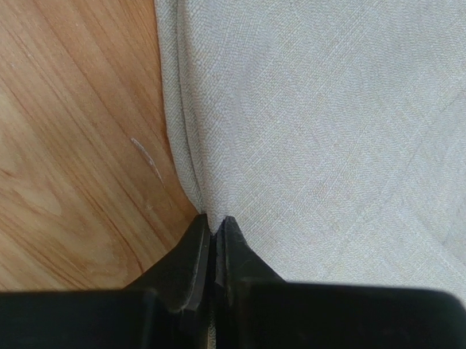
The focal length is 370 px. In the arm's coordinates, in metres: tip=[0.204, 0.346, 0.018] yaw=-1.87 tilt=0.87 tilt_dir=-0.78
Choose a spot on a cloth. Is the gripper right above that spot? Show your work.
Cloth: pixel (373, 133)
Spot straight below the gripper: (205, 223)
Error right in the image ≈ 0.094 m
Error up in the image ≈ 0.036 m
Image right, in the arm's axes = (cos(yaw), sin(yaw)) = (cos(-1.87), sin(-1.87)) = (-0.295, -0.956)
Image up, in the arm's axes = (-sin(yaw), cos(yaw)) = (0.956, -0.295)
Move = error right * image right + error up * image up = 0.094 * (-0.295, -0.956) + 0.036 * (0.956, -0.295) = (0.007, -0.100) m
Goal = tip + move = (0.204, 0.346) + (0.007, -0.100) = (0.211, 0.246) m
Length of the move = sqrt(0.007^2 + (-0.100)^2) = 0.100 m
Lined up (within 0.02 m)? 0.100 >= 0.02, so no
